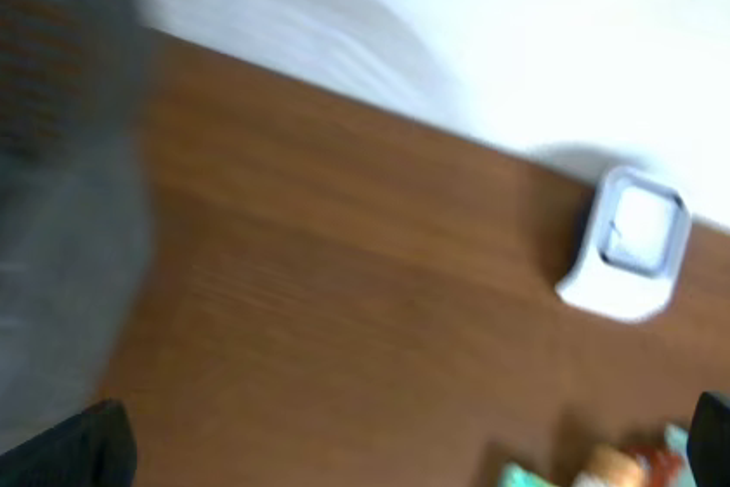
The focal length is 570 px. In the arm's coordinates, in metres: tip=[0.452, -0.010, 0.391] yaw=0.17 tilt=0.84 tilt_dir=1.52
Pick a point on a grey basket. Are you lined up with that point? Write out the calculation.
Grey basket: pixel (7, 238)
Spot straight below the gripper: (296, 438)
Offset right in the image ≈ -0.123 m
Offset up in the image ≈ 0.067 m
Image right, in the arm's axes = (cos(yaw), sin(yaw)) = (cos(0.17), sin(0.17)) = (0.986, 0.169)
Image up, in the arm's axes = (-sin(yaw), cos(yaw)) = (-0.169, 0.986)
Move = offset right · image right + offset up · image up = -0.123 · (0.986, 0.169) + 0.067 · (-0.169, 0.986) = (-0.133, 0.045) m
New position = tip + move = (0.452, -0.010) + (-0.133, 0.045) = (0.319, 0.035) m
Length of the move = √((-0.133)² + 0.045²) = 0.140 m
Lined up (within 0.02 m)? 0.140 ≥ 0.02, so no
